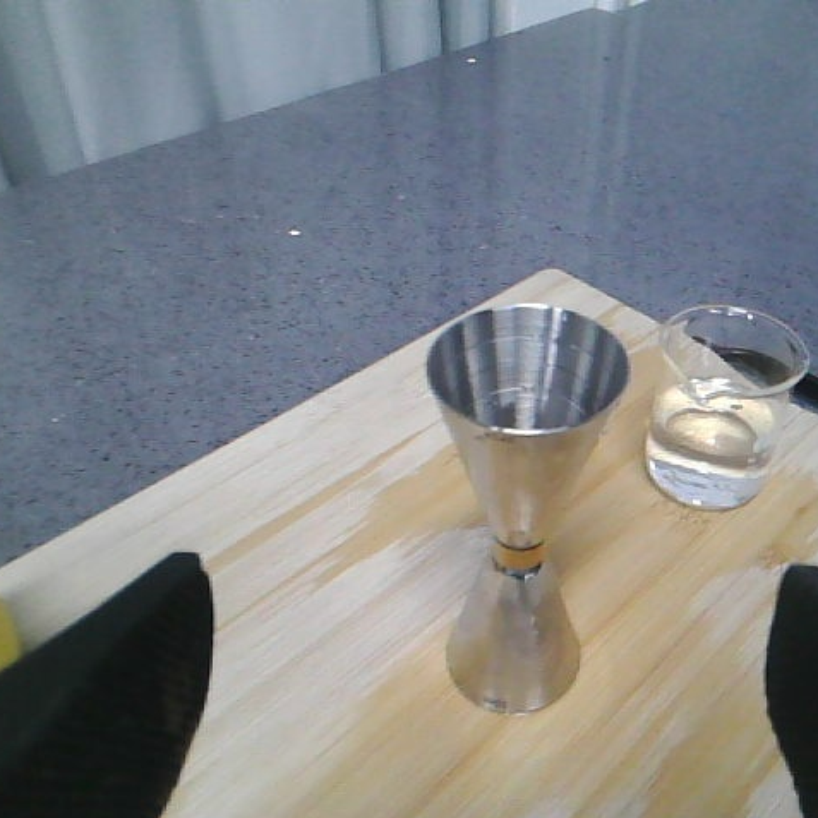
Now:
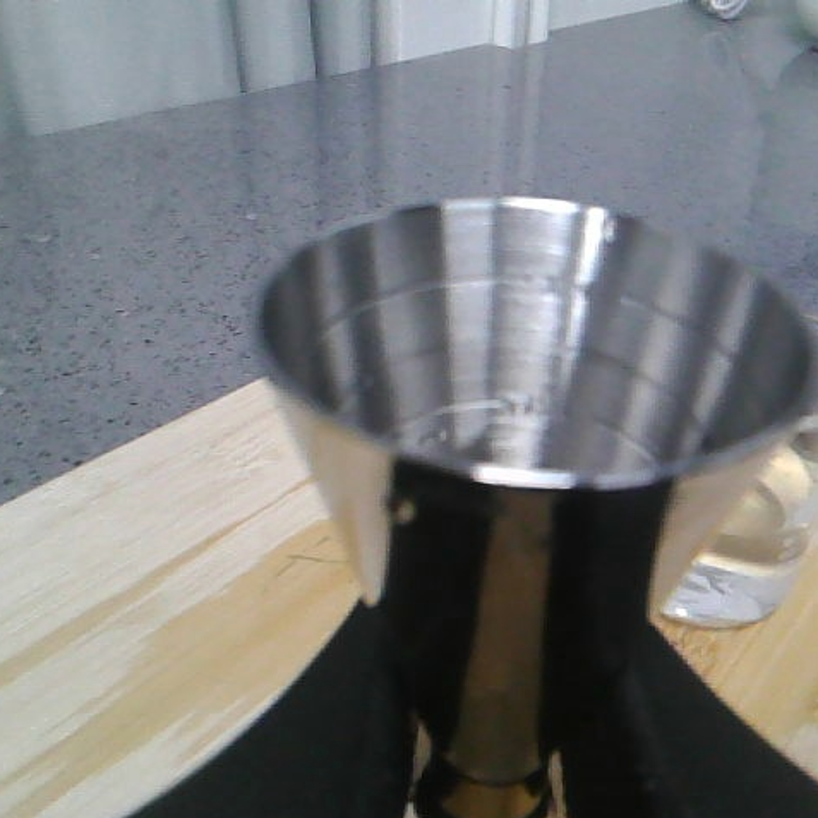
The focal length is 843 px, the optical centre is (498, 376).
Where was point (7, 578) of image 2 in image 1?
[293, 459]
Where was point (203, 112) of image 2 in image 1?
[354, 93]
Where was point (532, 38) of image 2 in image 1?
[632, 1]
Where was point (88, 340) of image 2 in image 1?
[300, 300]
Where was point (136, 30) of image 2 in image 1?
[304, 27]
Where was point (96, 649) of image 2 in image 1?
[349, 500]
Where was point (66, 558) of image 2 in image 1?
[323, 449]
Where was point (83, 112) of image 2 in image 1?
[263, 96]
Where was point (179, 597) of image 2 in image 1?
[390, 475]
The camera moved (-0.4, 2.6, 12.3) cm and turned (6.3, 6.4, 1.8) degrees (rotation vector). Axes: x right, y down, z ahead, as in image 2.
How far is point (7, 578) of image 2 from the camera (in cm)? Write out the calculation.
Same point in image 1: (293, 459)
Lens distortion: small
Without the rotation = (293, 459) rotated by (-6.3, -6.4, -1.8) degrees = (190, 567)
Parallax in x = 190 - 7 = 183 px
Pixels from centre = 190 - 498 = -308 px
Depth = (focal length · move right - pixels from centre · move ahead) / parallax = (843 · (-0.4) - (-308) · 12.3) / 183 = (-337.2 - (-3788.4)) / 183 = 3451.2 / 183 = 18.9 cm
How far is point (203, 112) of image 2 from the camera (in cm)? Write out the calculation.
Same point in image 1: (354, 93)
Lens distortion: small
Without the rotation = (354, 93) rotated by (-6.3, -6.4, -1.8) degrees = (253, 193)
Parallax in y = 193 - 112 = 81 px
Pixels from centre = 193 - 376 = -183 px
Depth = (focal length · move down - pixels from centre · move ahead) / parallax = (843 · 2.6 - (-183) · 12.3) / 81 = (2191.8 - (-2250.9)) / 81 = 4442.7 / 81 = 54.8 cm
